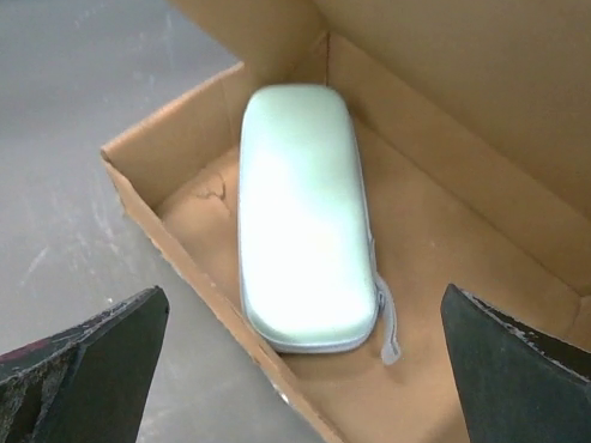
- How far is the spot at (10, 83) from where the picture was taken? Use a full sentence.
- From the viewpoint of this photo, the spot at (10, 83) is 13.6 in away.
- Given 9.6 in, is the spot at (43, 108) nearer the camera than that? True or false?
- False.
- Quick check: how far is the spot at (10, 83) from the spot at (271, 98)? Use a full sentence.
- As the crow flies, the spot at (10, 83) to the spot at (271, 98) is 7.7 in.
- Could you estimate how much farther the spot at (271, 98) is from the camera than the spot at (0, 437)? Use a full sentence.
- How much farther the spot at (271, 98) is than the spot at (0, 437) from the camera: 9.1 in.
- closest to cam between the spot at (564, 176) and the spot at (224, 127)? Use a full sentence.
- From the camera's viewpoint, the closer of the spot at (564, 176) and the spot at (224, 127) is the spot at (564, 176).
